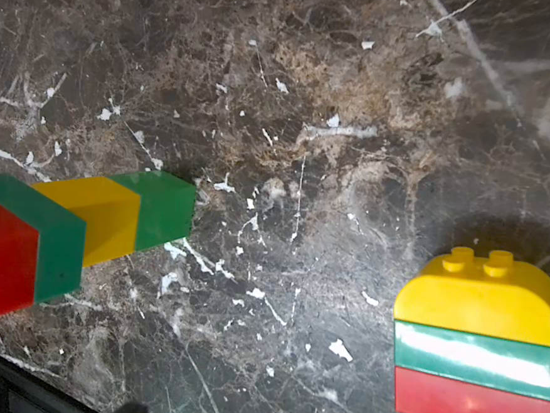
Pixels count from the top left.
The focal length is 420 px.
The distance between the lens and the yellow-domed pop located at (477, 371) is 0.15 meters.
Along the camera's viewing axis, the point at (366, 301) is 0.21 meters out.
Along the camera's viewing axis, the point at (386, 169) is 0.20 meters out.
The range from the camera to the point at (545, 231) is 0.16 meters.
Of the pair the point at (360, 73) and the point at (48, 43), the one farther out is the point at (48, 43).
Judging by eye, the point at (110, 363) is 0.35 meters from the camera.
